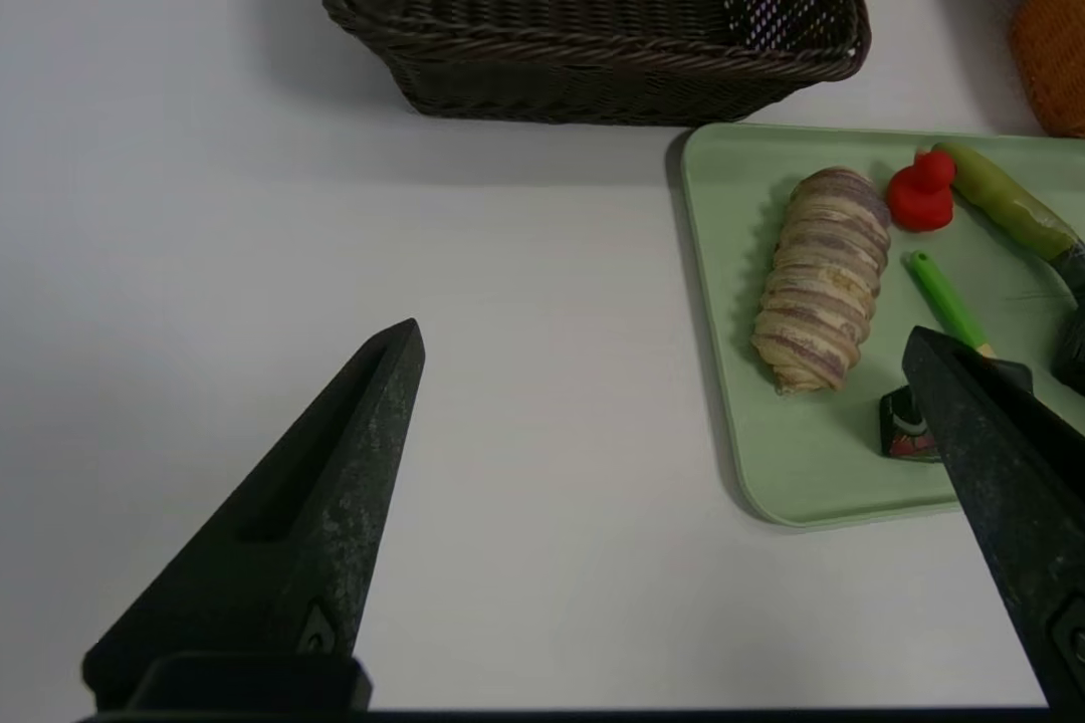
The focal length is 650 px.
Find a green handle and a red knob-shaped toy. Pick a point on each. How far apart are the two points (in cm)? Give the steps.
Green handle: pixel (945, 302), depth ≈ 43.0 cm
Red knob-shaped toy: pixel (918, 197), depth ≈ 43.9 cm
Gap across the image ≈ 7.4 cm
Depth gap = 43.9 − 43.0 = 0.9 cm
Straight-line distance = √(gap across the image² + depth gap²) = √(7.4² + 0.9²) = 7.5 cm
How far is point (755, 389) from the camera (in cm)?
38.9
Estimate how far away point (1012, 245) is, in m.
0.474
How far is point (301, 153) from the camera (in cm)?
37.8
